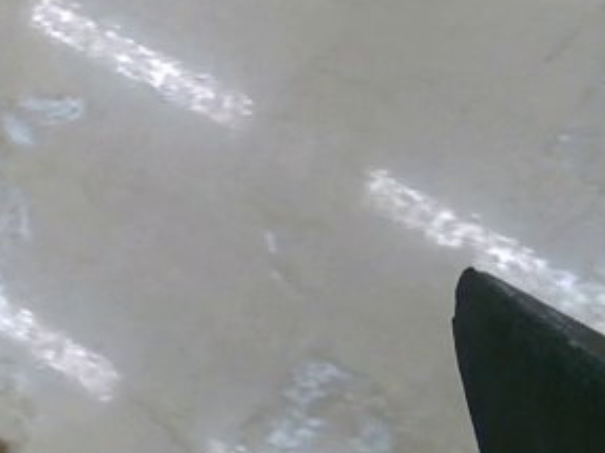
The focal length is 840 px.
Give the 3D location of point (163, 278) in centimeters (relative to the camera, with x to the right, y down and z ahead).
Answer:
(-6.0, 2.2, 35.4)

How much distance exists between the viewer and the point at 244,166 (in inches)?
13.84

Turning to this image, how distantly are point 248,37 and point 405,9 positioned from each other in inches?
2.61

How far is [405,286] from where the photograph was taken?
0.339 metres

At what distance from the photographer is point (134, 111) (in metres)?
0.360

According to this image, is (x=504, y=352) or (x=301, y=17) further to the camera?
(x=301, y=17)

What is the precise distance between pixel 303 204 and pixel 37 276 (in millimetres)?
124

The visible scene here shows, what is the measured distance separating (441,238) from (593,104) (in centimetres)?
7.7

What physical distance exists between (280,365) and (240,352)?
0.057 feet

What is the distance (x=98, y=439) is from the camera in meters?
0.354

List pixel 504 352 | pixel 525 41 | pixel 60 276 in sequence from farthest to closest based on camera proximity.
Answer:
pixel 60 276 > pixel 525 41 > pixel 504 352

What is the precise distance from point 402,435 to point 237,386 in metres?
0.069

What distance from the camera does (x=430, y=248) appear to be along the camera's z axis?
0.338 metres

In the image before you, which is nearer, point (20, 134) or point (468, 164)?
point (468, 164)

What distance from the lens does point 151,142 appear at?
358 mm

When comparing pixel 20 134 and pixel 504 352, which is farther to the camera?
pixel 20 134

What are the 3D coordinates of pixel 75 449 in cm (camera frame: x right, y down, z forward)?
(-9.9, 9.6, 35.6)

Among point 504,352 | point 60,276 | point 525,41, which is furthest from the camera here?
point 60,276

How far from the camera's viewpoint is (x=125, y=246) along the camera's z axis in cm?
35.7

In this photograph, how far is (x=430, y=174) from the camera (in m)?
0.340

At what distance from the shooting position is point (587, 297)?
1.076ft

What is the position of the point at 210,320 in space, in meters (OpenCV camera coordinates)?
(-0.039, 0.039, 0.350)

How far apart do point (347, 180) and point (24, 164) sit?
14.6cm
